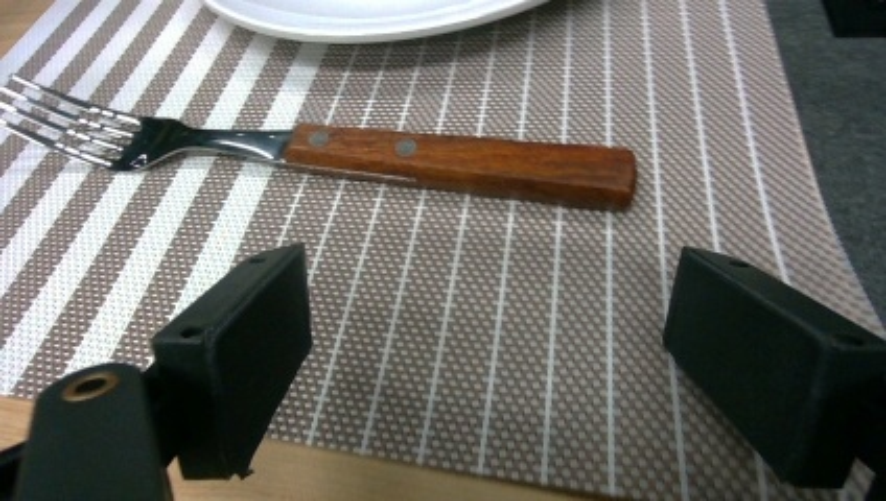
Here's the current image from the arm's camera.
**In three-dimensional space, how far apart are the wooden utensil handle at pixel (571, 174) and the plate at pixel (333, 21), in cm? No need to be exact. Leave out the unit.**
10

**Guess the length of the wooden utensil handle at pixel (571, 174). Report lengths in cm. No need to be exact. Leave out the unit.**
10

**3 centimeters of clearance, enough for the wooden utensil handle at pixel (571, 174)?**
Yes.

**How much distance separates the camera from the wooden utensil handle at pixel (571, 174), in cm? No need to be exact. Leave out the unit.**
12

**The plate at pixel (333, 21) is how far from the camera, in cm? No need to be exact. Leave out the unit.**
15

